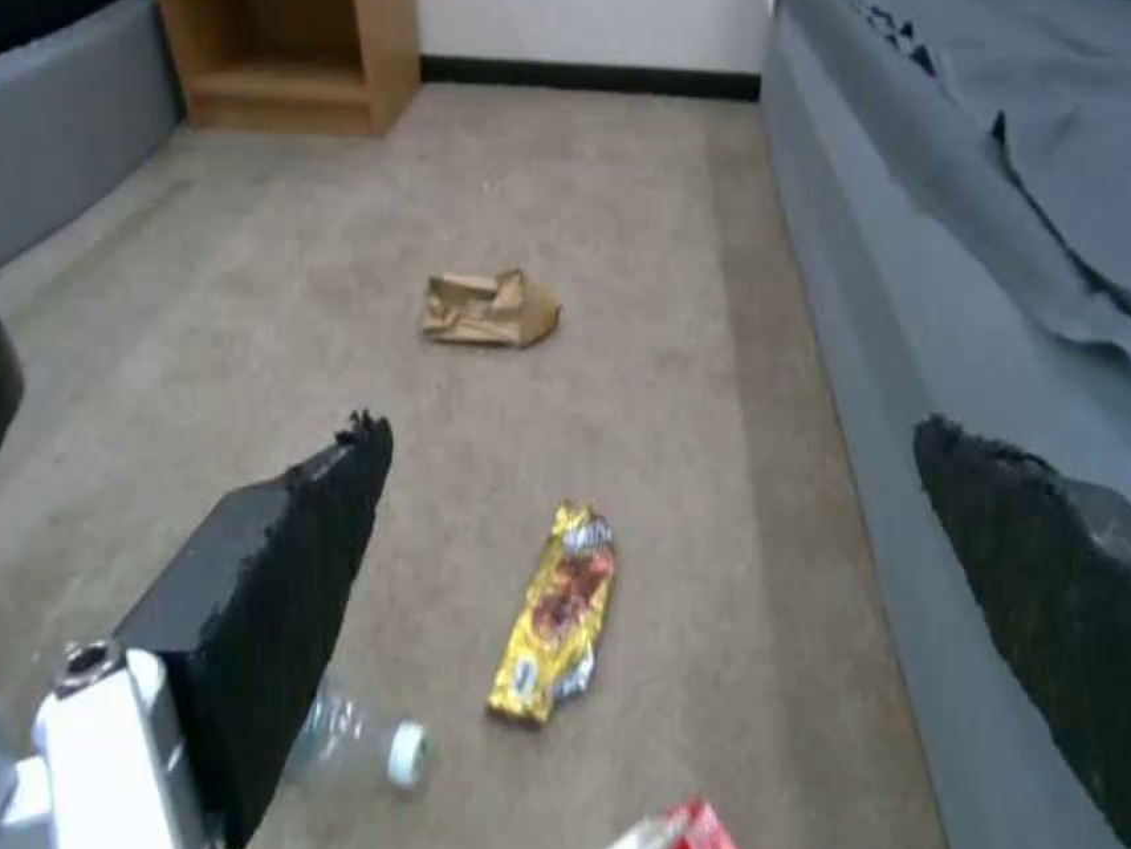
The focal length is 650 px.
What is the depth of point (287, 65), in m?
1.407
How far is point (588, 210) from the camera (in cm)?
115.4
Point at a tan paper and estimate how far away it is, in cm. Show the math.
Position in the image: (488, 311)
Endpoints: (424, 304), (562, 310)
Size in the image = √((562 - 424)² + (310 - 304)²) = 138 px
Physical size ≈ 18.3 cm
Distance from the camera = focal length · physical size / size in the image = 650 · 18.3 / 138 = 86.2 cm
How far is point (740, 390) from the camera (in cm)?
82.7
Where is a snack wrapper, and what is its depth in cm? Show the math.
Position in the image: (557, 616)
Endpoints: (524, 603), (601, 631)
Size in the image = √((601 - 524)² + (631 - 603)²) = 82 px
Physical size ≈ 7.3 cm
Distance from the camera = focal length · physical size / size in the image = 650 · 7.3 / 82 = 57.9 cm
